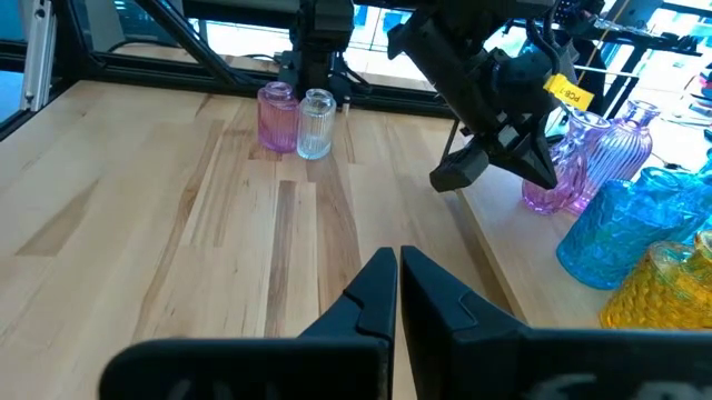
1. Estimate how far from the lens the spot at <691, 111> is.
146.1 inches
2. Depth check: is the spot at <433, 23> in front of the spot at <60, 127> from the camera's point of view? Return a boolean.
true
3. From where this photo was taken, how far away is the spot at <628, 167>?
14.7 inches
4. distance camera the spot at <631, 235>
11.9 inches
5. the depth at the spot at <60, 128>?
17.8 inches
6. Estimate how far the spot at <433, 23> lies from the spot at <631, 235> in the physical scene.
9.8 inches
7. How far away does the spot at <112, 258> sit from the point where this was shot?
12.6 inches
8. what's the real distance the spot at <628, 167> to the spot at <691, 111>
183.5 inches
